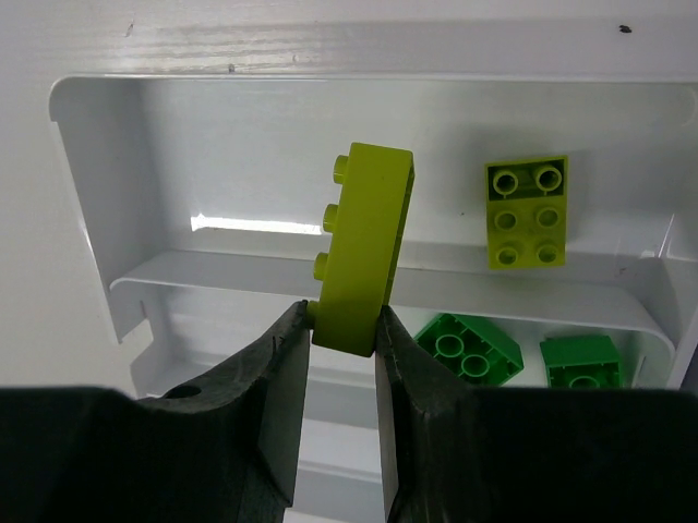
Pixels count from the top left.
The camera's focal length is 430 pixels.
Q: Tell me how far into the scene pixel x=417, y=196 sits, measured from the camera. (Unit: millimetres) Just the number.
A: 201
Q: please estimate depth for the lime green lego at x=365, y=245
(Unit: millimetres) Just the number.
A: 129
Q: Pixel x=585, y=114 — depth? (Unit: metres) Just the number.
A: 0.174
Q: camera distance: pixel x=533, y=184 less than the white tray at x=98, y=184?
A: yes
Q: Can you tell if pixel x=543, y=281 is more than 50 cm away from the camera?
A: no
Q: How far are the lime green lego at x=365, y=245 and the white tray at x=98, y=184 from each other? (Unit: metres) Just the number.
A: 0.150
